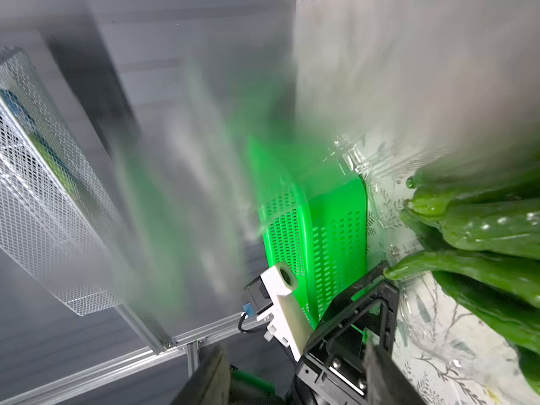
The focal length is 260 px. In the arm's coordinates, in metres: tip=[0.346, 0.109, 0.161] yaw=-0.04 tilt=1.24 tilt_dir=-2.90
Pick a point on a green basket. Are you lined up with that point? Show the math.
Green basket: pixel (310, 193)
Where the gripper would land if lowered straight down: (530, 266)
Gap right in the image ≈ -0.170 m
Gap up in the image ≈ -0.074 m, after correcting for the viewing angle (in raw pixels, the point is above the landing spot)
Image right, in the arm's axes = (cos(yaw), sin(yaw)) = (cos(-0.04), sin(-0.04)) = (0.999, -0.040)
Image up, in the arm's axes = (-sin(yaw), cos(yaw)) = (0.040, 0.999)
Move = gap right × image right + gap up × image up = -0.170 × (0.999, -0.040) + (-0.074) × (0.040, 0.999) = (-0.173, -0.067) m
Goal = tip + move = (0.346, 0.109) + (-0.173, -0.067) = (0.173, 0.042) m
Length of the move = √((-0.173)² + (-0.067)²) = 0.186 m
Lined up (within 0.02 m)? 0.186 ≥ 0.02, so no
